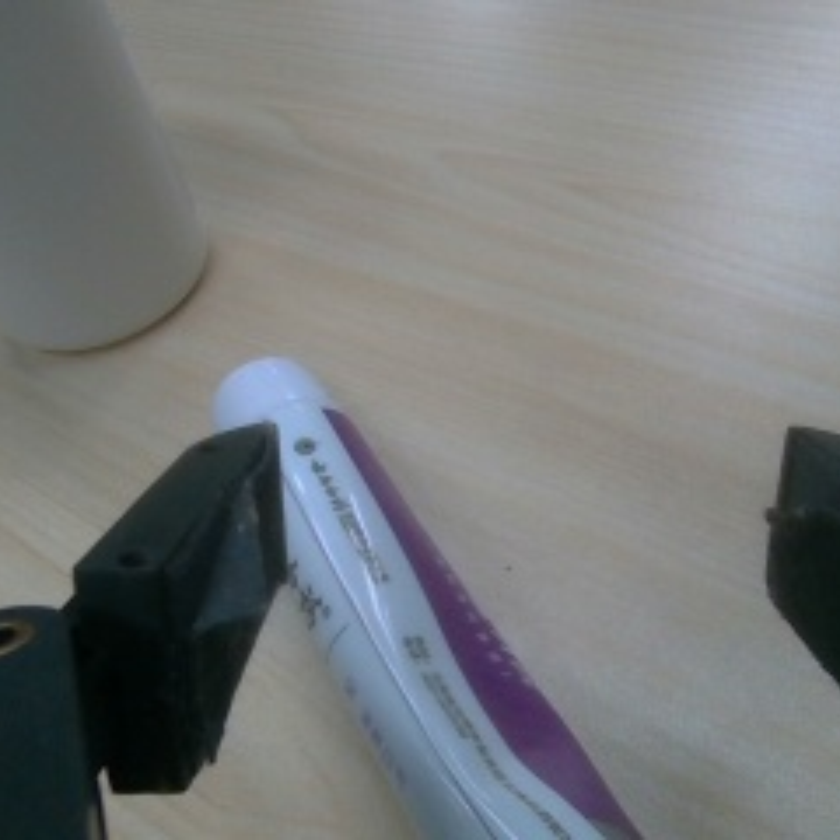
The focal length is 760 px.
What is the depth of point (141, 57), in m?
0.353
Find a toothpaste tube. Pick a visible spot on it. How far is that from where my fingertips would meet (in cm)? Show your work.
Where the fingertips would meet: pixel (516, 478), depth ≈ 11.2 cm
Toothpaste tube: pixel (481, 757), depth ≈ 11.4 cm
Forward = object depth - fingertip depth = 11.4 - 11.2 = 0.2 cm
Right of the fingertips ≈ -0.5 cm
Down from the fingertips ≈ 4.2 cm
Total distance = √(forward² + right² + down²) = √(0.2² + (-0.5)² + 4.2²) = 4.2 cm
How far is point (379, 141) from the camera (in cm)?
28.0
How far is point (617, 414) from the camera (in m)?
0.189
